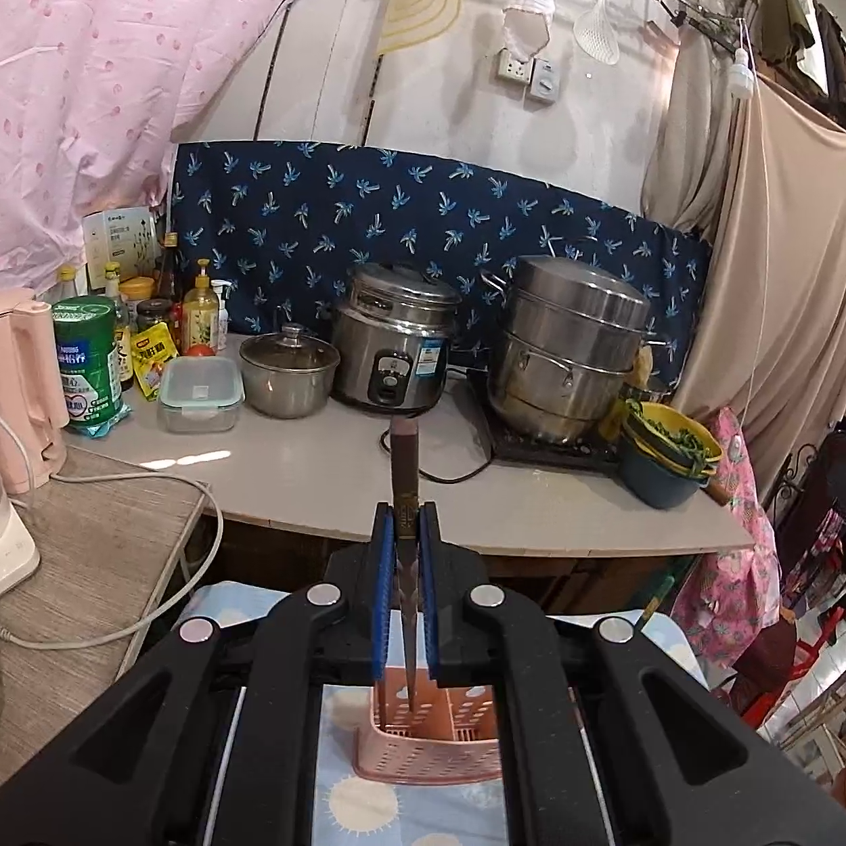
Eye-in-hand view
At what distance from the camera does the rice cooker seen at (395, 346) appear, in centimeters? 74.0 cm
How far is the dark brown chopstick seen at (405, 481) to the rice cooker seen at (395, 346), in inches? 25.5 in
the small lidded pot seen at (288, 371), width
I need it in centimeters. 17.3 cm
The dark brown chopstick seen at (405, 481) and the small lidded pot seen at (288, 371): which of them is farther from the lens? the small lidded pot
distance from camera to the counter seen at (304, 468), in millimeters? 625 mm
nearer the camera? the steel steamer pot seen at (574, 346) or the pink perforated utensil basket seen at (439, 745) the pink perforated utensil basket
